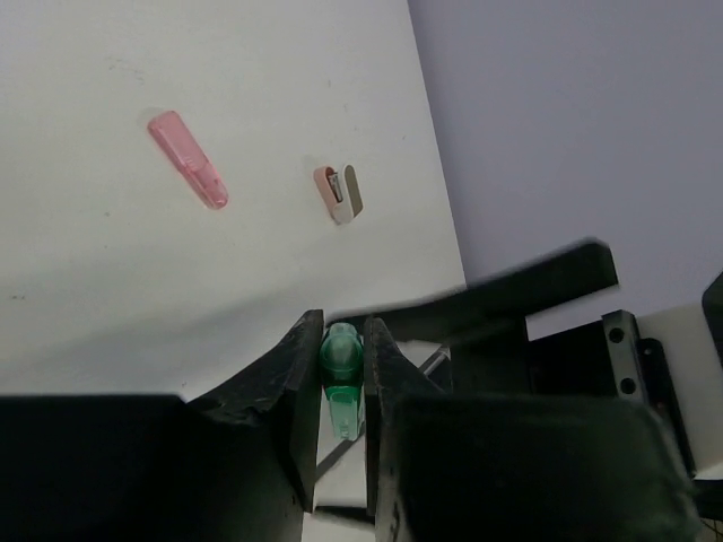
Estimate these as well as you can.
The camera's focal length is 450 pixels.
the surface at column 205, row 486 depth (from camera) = 5 centimetres
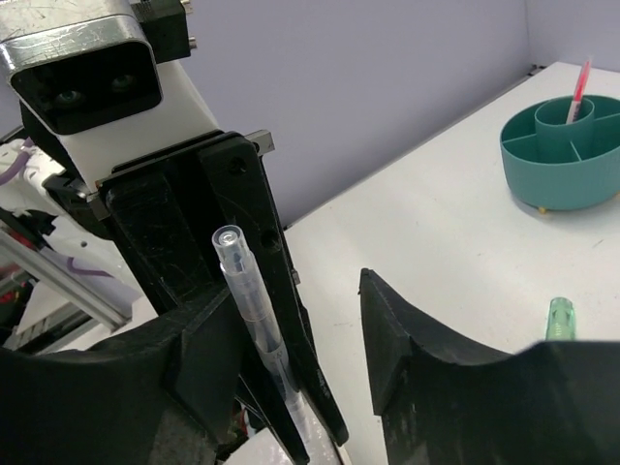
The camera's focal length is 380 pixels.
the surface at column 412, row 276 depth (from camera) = 53 centimetres
